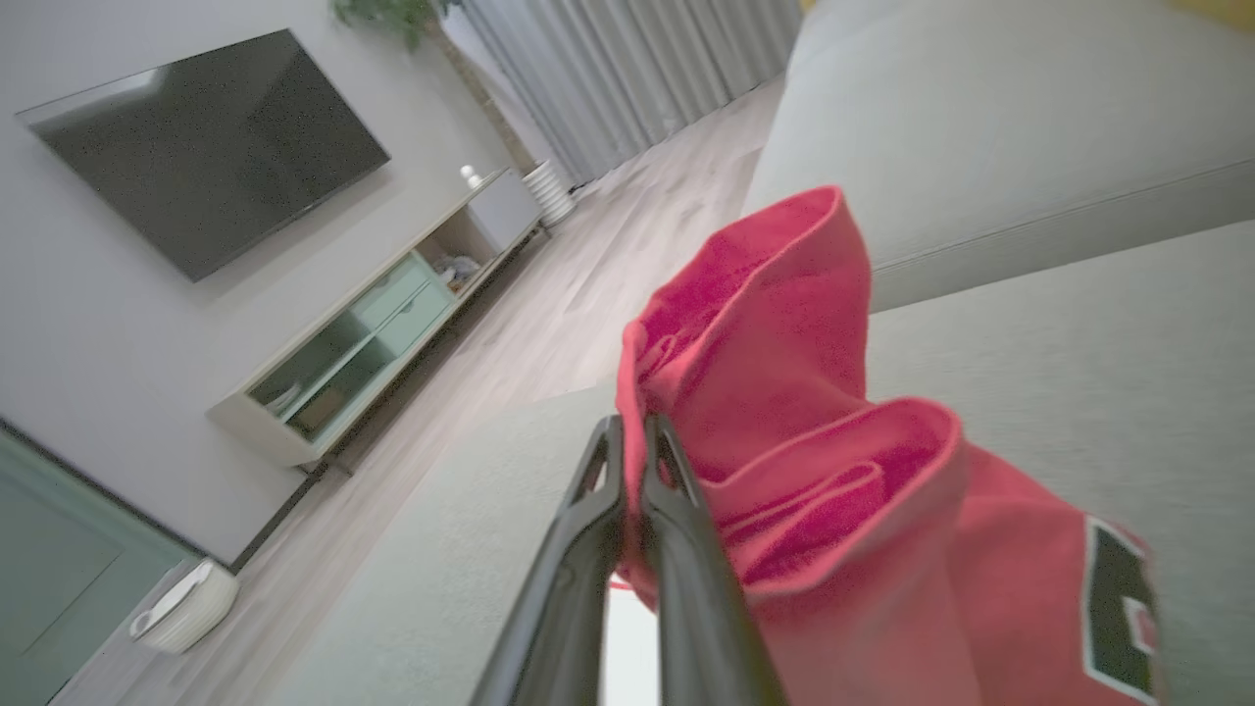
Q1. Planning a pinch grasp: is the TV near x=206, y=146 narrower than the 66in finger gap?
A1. yes

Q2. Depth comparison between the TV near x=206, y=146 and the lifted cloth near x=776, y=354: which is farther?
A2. the TV

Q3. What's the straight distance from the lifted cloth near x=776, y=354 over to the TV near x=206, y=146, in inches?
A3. 102.7in

